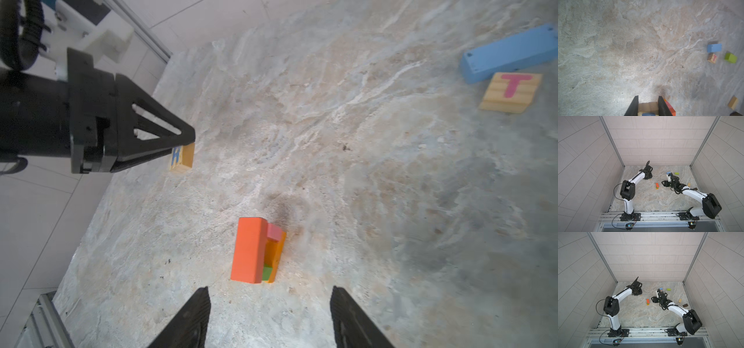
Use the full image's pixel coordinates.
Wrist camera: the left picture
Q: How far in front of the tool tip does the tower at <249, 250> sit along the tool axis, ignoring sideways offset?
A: 8.8cm
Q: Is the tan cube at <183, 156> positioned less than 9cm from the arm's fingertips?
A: No
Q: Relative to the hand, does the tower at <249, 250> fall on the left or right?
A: Left
